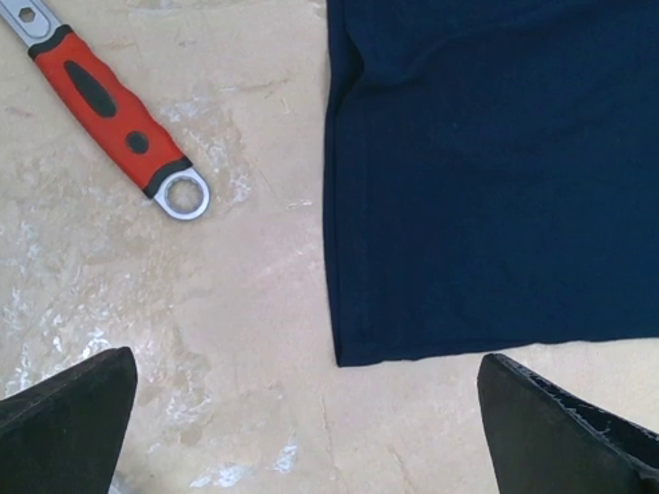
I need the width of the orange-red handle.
3.3cm
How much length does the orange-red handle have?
10.3cm
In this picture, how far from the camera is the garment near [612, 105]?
41.6cm
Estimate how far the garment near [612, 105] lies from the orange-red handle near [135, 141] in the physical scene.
33.0cm
